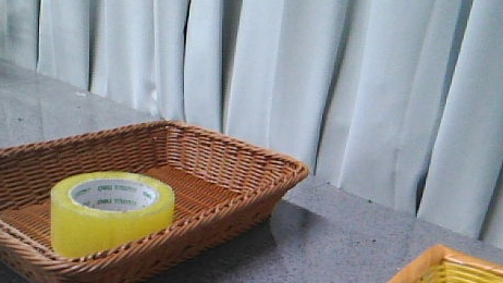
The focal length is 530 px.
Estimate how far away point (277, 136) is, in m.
0.80
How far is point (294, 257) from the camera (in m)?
0.55
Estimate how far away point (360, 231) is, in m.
0.62
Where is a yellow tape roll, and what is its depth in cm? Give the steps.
Pixel: (85, 214)
Opposite edges: (51, 222), (173, 192)
Span in the image = √((173 − 51)² + (222 − 192)²) = 126 px
Actual span ≈ 10.9 cm
Distance = focal length × actual span ÷ span in the image = 530 × 10.9 ÷ 126 = 45.8 cm
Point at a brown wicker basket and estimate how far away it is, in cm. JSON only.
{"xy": [228, 182], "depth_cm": 66.3}
